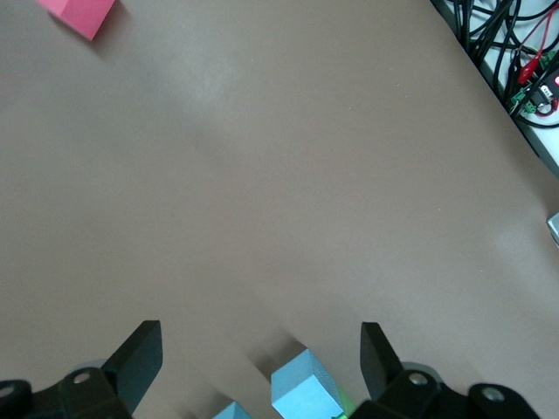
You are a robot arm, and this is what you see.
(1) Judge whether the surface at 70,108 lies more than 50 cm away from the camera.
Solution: no
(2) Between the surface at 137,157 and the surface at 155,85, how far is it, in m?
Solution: 0.087 m
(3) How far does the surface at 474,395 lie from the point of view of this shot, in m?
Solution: 0.096 m
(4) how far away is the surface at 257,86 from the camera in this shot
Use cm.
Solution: 40.1 cm
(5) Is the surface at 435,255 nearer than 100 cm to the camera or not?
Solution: yes
